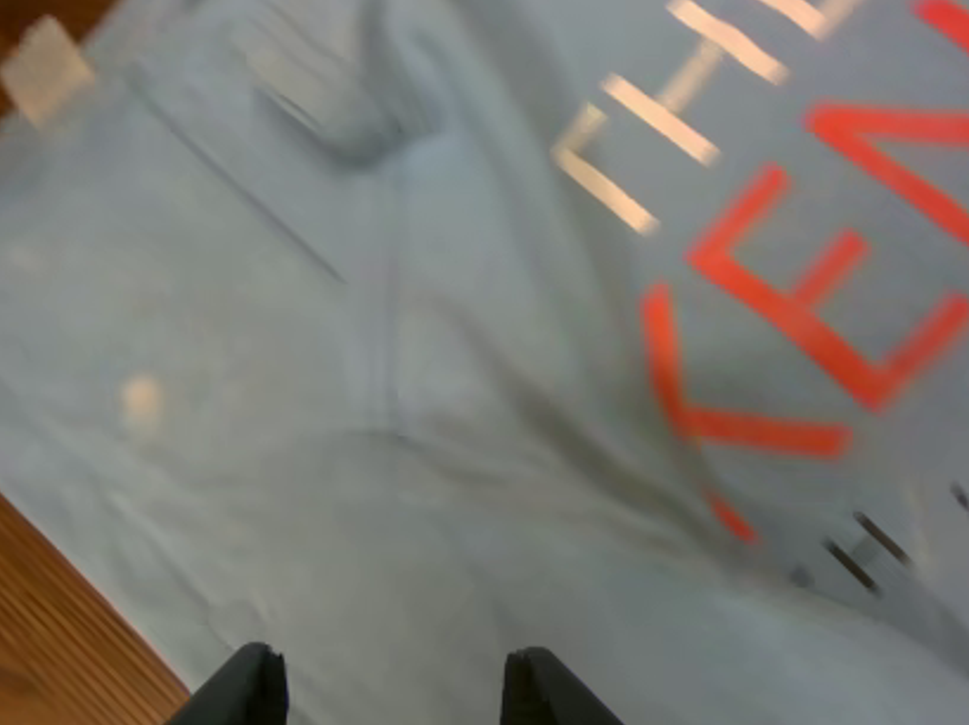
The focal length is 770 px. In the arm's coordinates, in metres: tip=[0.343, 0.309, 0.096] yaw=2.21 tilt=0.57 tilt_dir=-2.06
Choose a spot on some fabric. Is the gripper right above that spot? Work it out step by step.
Fabric: pixel (411, 335)
Going straight down, the gripper lands at: (501, 577)
Gap right in the image ≈ -0.023 m
Gap up in the image ≈ 0.062 m
Image right, in the arm's axes = (cos(yaw), sin(yaw)) = (cos(2.21), sin(2.21)) = (-0.597, 0.803)
Image up, in the arm's axes = (-sin(yaw), cos(yaw)) = (-0.803, -0.597)
Move = gap right × image right + gap up × image up = -0.023 × (-0.597, 0.803) + 0.062 × (-0.803, -0.597) = (-0.036, -0.055) m
Goal = tip + move = (0.343, 0.309) + (-0.036, -0.055) = (0.307, 0.254) m
Length of the move = √((-0.036)² + (-0.055)²) = 0.066 m
Lined up (within 0.02 m)? 0.066 ≥ 0.02, so no
